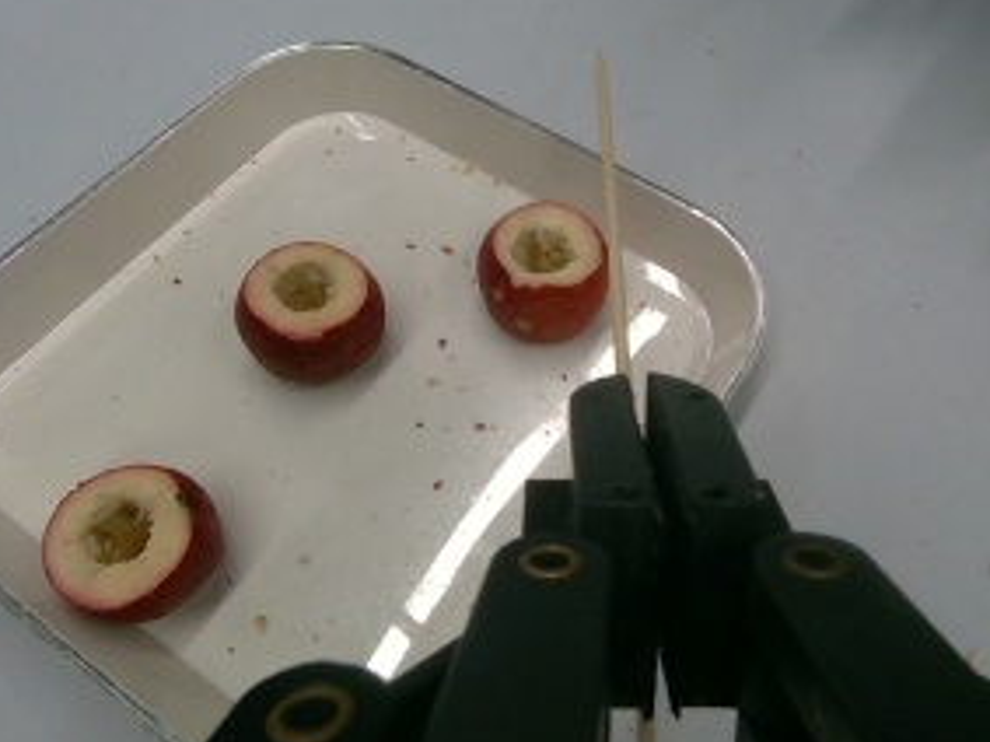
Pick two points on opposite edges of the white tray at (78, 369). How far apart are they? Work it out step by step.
True size ≈ 15.0 cm
Edge pixels: (46, 635), (517, 117)
Apparent size = sqrt((517 - 46)^2 + (635 - 117)^2) = 700 px
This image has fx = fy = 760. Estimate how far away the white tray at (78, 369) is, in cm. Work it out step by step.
Depth = focal length * true size / apparent size = 760 * 15.0 / 700 = 16.3 cm
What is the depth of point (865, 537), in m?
0.164
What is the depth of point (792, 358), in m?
0.184
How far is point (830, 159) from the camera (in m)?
0.214
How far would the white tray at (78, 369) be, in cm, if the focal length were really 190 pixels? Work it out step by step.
Depth = focal length * true size / apparent size = 190 * 15.0 / 700 = 4.1 cm
